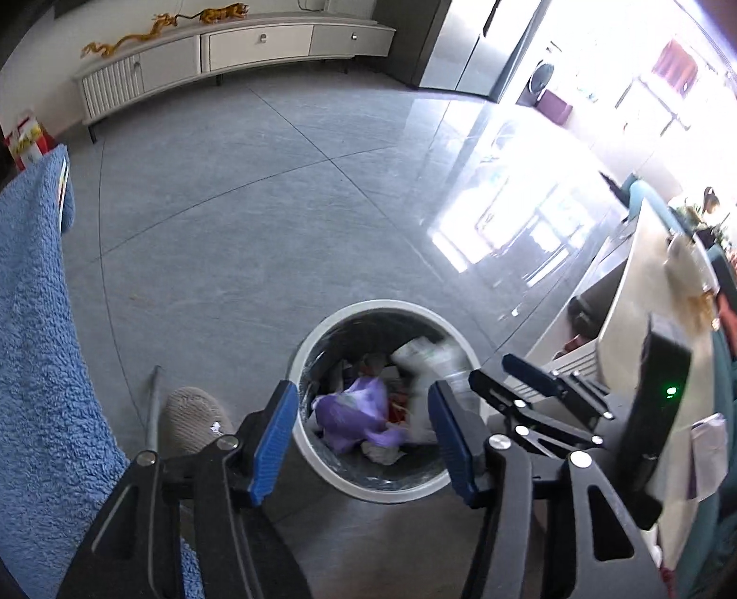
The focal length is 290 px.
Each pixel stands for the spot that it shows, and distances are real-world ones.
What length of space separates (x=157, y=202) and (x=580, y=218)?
1865 mm

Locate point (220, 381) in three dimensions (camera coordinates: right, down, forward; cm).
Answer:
(-28.6, 15.6, 49.6)

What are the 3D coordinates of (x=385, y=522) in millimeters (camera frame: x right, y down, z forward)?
(34, 413, 425)

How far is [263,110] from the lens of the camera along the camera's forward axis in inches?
39.09

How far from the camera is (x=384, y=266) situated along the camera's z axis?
714 millimetres

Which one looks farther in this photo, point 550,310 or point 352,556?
point 550,310

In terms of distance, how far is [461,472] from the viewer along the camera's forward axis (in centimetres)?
7.1

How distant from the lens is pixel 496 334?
2.300ft

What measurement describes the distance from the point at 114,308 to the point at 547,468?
0.791 m

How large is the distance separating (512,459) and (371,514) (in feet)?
1.657

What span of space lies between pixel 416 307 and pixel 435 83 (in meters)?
1.805

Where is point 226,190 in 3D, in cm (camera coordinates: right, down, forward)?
(-40.8, -31.7, 72.9)

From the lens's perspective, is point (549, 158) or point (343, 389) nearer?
point (343, 389)

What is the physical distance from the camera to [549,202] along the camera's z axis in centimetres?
117.3

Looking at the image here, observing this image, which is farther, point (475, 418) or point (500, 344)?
point (500, 344)

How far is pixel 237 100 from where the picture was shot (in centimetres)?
101.0

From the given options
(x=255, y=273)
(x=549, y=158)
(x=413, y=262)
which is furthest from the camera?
(x=549, y=158)

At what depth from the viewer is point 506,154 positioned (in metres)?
1.299

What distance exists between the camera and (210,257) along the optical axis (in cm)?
61.8

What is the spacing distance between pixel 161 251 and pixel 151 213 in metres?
0.168

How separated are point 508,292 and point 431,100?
133.9cm

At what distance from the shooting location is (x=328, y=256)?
0.690 metres

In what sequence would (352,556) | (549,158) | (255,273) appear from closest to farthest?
(352,556) → (255,273) → (549,158)
